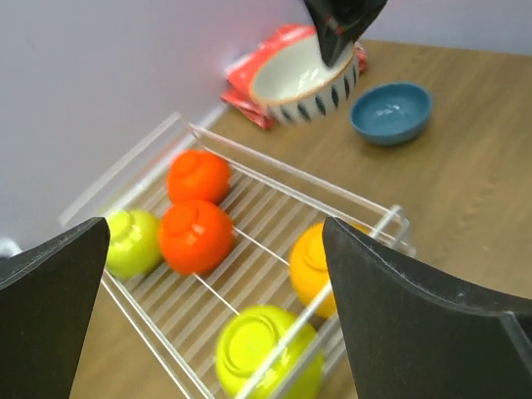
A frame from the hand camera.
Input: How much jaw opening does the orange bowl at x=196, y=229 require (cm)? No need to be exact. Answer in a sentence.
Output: That'd be about 10 centimetres.
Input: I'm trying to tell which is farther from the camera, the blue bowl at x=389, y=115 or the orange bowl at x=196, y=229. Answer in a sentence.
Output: The blue bowl is farther.
